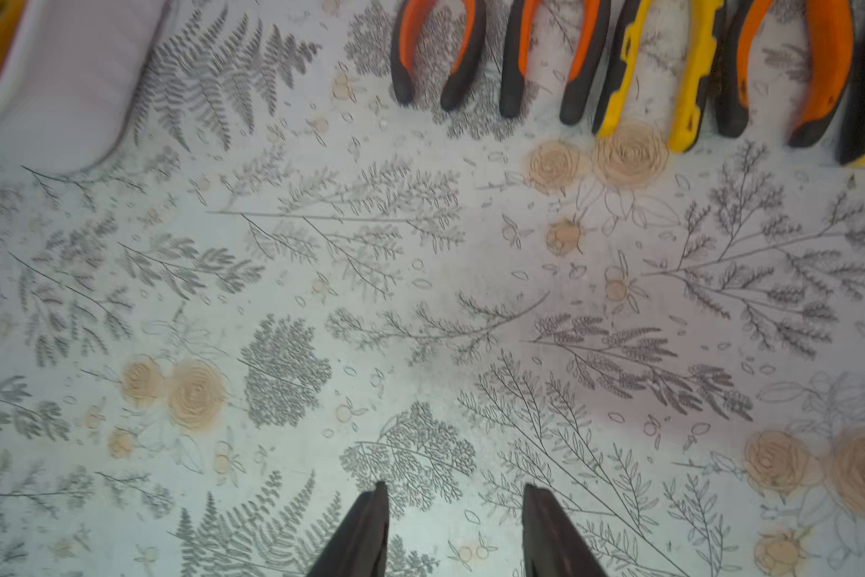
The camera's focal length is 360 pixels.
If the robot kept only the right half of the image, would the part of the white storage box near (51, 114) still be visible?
no
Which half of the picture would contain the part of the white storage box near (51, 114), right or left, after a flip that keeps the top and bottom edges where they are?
right
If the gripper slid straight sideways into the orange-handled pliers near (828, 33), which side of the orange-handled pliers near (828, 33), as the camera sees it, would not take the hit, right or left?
right
